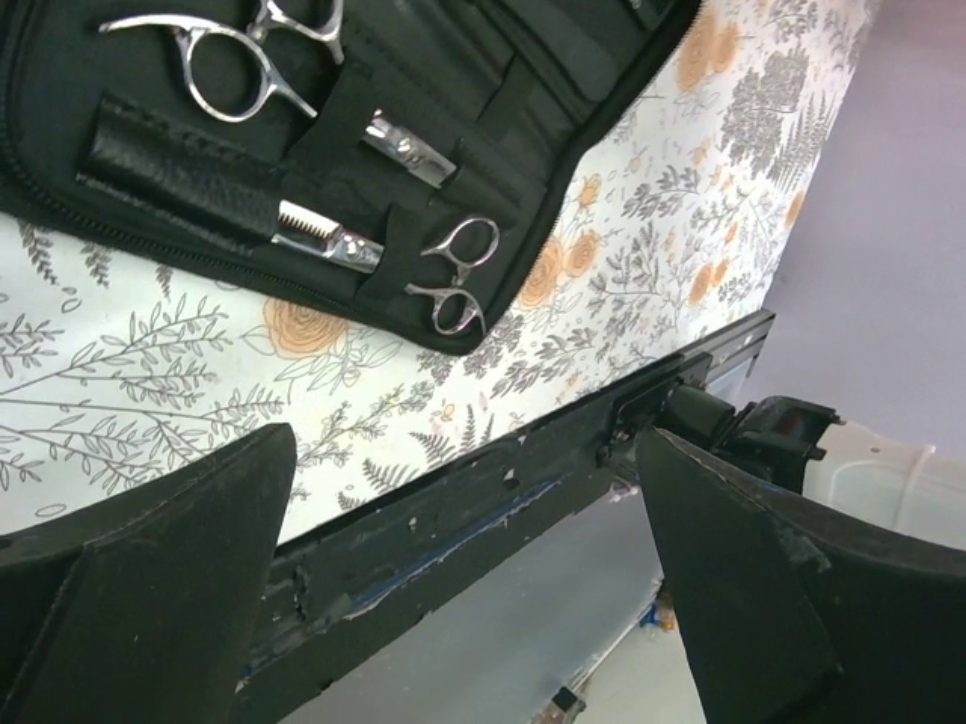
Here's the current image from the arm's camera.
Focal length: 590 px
axial distance tip to the scissors at <189, 29>	76 mm
hand lateral shift for the scissors at <189, 29>	left: 69 mm
depth reading for the case at <510, 86>	241 mm
